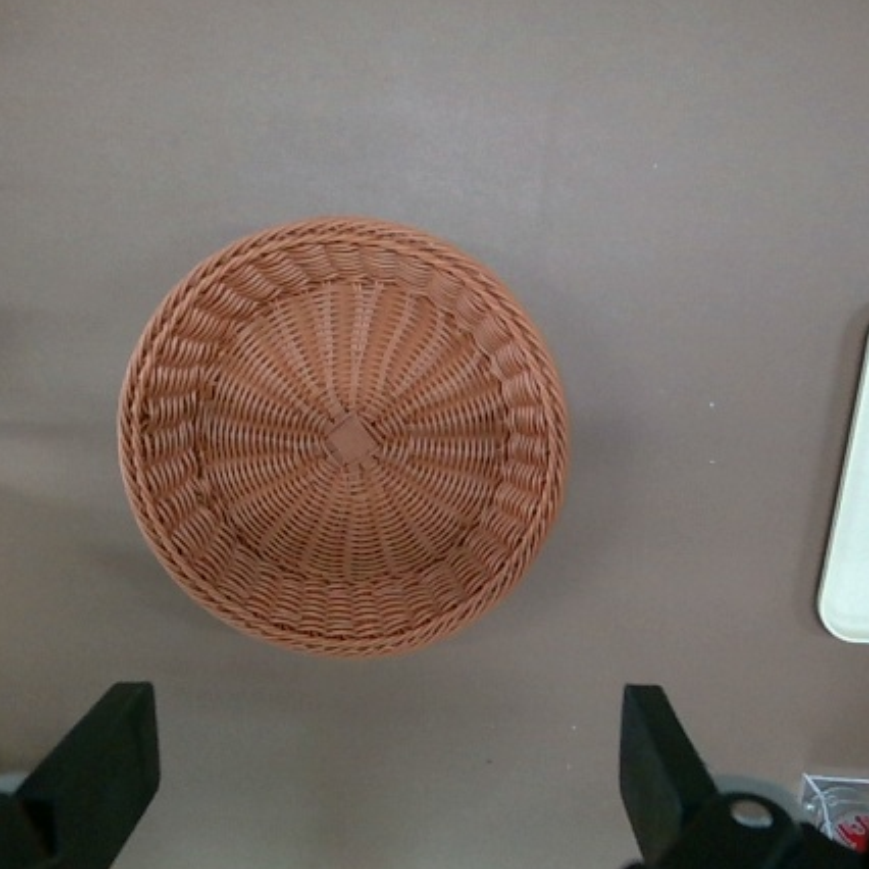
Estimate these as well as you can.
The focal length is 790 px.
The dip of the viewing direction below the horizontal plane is 78 degrees.
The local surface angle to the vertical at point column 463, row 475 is 85 degrees.
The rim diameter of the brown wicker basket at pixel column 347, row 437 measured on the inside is 273 millimetres.
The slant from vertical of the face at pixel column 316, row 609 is 35 degrees.
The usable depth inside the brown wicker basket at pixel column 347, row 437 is 49 millimetres.
